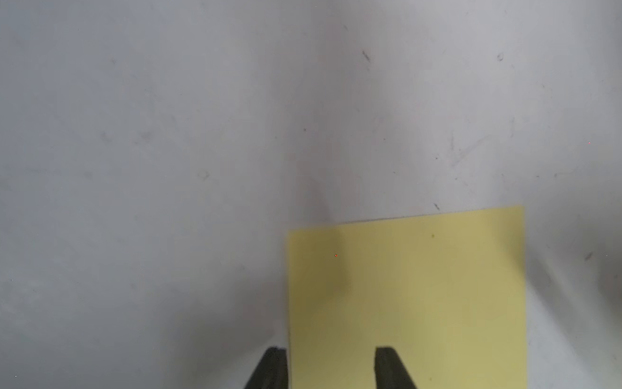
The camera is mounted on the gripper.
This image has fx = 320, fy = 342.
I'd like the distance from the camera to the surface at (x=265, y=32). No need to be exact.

10 cm

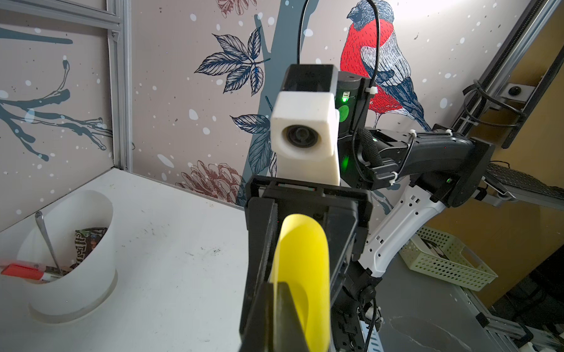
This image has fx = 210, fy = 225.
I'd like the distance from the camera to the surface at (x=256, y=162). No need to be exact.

74 cm

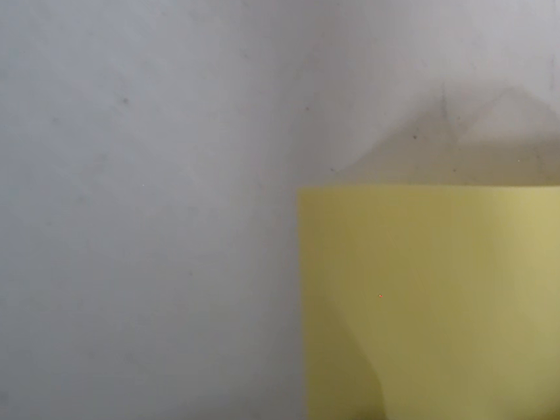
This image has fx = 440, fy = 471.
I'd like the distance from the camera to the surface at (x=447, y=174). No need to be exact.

10 cm

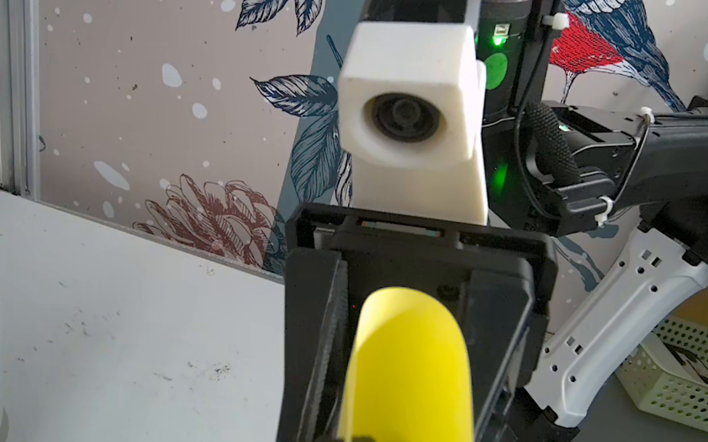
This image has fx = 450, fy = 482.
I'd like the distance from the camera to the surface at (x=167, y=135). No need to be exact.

72 cm

